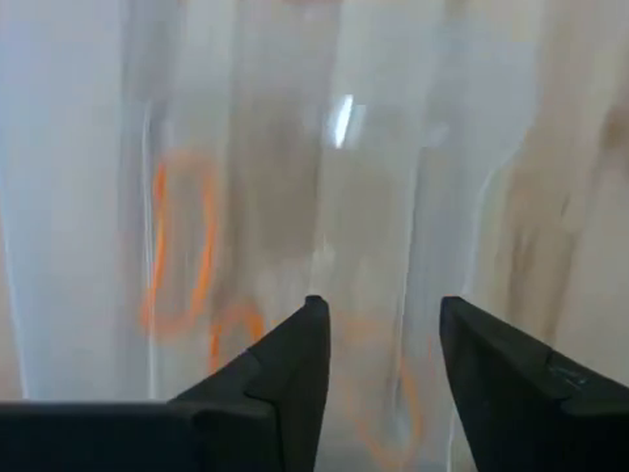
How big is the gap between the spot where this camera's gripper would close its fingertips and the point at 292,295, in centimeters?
10.1

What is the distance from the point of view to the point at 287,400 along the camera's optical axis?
6.3cm

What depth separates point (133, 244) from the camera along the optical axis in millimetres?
195

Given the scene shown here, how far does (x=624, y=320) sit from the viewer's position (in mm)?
223

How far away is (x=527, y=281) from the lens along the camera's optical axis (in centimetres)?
21.3

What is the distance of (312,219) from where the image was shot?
19.8cm

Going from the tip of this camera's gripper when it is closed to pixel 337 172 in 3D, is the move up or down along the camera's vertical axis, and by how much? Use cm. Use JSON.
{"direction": "up", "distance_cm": 4.9}

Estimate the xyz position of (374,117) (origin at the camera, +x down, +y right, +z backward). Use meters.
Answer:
(-0.053, 0.027, -0.189)

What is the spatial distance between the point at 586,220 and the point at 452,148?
0.274 feet

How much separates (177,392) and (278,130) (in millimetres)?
134

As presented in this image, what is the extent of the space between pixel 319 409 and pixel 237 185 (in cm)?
12.3

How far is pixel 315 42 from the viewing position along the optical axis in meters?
0.181

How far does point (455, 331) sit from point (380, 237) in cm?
11.3

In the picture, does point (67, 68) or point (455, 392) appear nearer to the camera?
point (455, 392)

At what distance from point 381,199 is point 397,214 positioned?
0.41 inches

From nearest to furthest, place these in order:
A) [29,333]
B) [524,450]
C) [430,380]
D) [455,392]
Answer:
[524,450] < [455,392] < [29,333] < [430,380]

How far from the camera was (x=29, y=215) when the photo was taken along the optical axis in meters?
0.189

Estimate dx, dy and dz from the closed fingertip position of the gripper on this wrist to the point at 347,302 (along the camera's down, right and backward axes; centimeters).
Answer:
(1.2, -0.2, -10.0)

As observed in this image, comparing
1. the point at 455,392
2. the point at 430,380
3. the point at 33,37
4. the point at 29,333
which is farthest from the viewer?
the point at 430,380

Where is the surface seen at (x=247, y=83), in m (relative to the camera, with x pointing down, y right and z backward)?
(-0.065, -0.028, -0.183)

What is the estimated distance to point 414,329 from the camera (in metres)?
0.214

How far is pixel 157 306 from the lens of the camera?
0.660ft

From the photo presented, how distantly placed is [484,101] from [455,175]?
36 millimetres

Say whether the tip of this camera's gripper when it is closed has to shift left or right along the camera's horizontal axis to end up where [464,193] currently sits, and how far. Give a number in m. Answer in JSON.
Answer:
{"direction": "right", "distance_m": 0.054}

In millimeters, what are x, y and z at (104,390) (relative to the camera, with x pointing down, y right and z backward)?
(74, -100, -209)

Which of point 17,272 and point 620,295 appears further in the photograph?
point 620,295
